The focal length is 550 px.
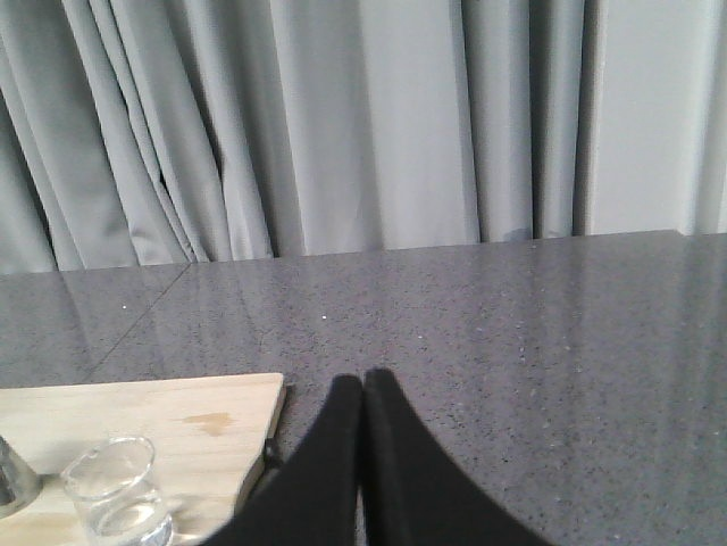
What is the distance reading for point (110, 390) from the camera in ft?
1.614

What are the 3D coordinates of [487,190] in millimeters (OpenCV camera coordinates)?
(162, -95, 751)

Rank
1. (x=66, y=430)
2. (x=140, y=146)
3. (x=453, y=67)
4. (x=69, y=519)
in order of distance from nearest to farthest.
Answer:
(x=69, y=519) → (x=66, y=430) → (x=453, y=67) → (x=140, y=146)

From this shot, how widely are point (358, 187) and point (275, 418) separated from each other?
0.394m

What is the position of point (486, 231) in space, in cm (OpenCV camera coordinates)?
(16.6, -4.1, 77.6)

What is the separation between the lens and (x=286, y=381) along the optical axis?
50.8 cm

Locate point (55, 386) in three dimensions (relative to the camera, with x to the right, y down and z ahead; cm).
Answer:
(-28.1, 11.2, 50.6)

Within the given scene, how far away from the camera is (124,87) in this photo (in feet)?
2.328

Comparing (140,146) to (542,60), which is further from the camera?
(140,146)

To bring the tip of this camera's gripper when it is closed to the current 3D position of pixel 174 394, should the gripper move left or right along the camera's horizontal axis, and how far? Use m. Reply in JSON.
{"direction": "left", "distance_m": 0.166}

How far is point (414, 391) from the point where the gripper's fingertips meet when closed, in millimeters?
367

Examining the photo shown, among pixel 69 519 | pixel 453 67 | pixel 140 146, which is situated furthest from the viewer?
pixel 140 146

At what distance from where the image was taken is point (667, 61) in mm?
665

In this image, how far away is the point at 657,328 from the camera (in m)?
0.527

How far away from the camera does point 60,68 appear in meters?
0.729

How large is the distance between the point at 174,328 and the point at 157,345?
0.118 feet

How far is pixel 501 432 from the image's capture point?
416 millimetres

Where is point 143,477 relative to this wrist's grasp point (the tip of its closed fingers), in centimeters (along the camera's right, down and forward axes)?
(-12.9, 9.2, 20.5)

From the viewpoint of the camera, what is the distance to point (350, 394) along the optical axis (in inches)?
3.99

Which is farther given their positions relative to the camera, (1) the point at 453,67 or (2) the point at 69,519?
(1) the point at 453,67

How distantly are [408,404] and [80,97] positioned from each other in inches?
31.42

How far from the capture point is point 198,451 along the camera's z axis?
0.408m

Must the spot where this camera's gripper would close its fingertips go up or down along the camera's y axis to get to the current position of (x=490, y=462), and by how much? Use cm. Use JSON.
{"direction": "down", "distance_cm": 10.8}

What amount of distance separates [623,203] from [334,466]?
750 millimetres

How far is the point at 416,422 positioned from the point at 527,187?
699mm

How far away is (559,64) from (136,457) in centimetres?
61.6

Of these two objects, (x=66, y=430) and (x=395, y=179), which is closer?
(x=66, y=430)
